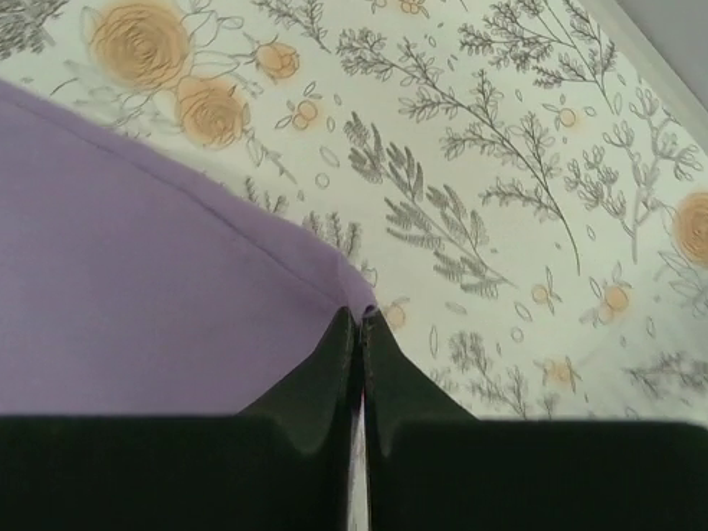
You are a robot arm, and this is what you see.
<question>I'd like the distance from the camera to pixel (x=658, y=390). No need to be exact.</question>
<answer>0.28 meters.</answer>
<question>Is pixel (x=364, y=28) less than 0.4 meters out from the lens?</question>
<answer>Yes.</answer>
